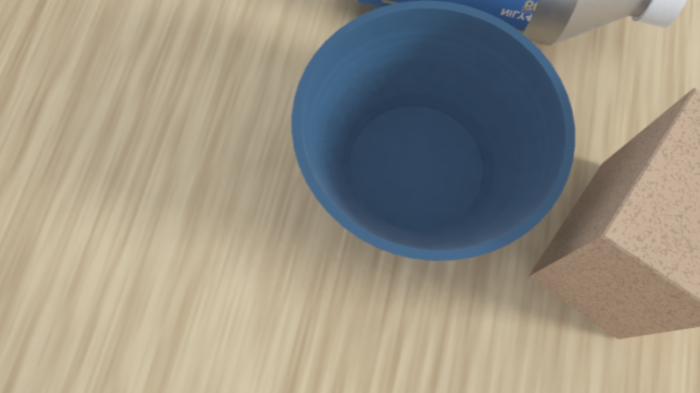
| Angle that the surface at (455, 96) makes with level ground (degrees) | 64° |
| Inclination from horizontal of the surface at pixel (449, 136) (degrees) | 0° |
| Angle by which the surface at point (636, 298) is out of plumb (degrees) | 0° |
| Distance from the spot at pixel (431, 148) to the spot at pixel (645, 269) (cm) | 11.1 cm |
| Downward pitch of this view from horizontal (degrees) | 73° |
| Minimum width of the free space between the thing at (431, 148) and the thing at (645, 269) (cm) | 1.5 cm |
